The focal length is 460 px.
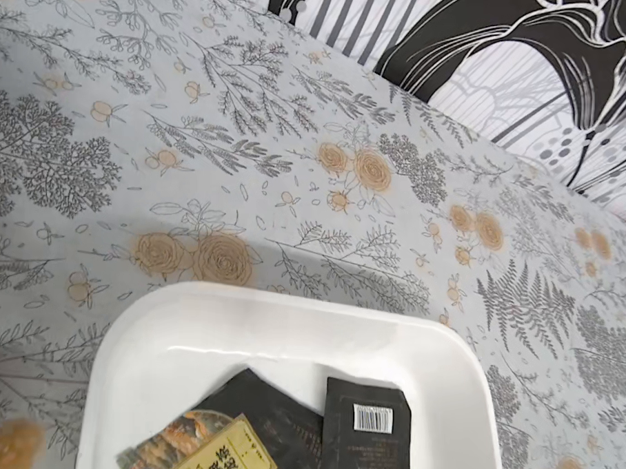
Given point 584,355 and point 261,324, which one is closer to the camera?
point 261,324

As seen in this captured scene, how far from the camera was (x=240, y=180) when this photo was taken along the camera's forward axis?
355 mm

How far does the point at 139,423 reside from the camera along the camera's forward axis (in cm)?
25.2

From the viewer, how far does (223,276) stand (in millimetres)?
316

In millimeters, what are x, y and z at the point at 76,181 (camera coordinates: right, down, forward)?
(-142, -28, 297)

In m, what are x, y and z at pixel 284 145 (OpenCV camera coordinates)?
(-0.021, -0.064, 0.388)

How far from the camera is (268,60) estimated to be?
0.417 m

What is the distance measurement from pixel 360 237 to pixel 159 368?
0.622ft

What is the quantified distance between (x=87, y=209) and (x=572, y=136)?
0.511m

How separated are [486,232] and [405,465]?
250 millimetres

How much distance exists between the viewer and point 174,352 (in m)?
0.273

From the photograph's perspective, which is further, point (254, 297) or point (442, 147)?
point (442, 147)

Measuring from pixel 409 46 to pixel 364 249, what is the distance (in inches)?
8.14

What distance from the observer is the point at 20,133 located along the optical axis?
29.4 centimetres

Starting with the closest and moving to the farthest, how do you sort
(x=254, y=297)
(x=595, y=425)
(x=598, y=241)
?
(x=254, y=297) → (x=595, y=425) → (x=598, y=241)

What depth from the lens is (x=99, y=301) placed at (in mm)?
274

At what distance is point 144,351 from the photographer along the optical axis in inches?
10.25

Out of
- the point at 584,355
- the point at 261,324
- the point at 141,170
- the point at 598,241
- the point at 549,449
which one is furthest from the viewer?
the point at 598,241

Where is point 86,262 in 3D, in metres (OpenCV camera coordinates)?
(-0.131, 0.017, 0.280)

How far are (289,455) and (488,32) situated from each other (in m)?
0.396

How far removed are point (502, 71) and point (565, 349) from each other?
27.7 cm

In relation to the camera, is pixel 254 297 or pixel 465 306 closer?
pixel 254 297

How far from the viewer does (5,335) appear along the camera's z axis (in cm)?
24.5
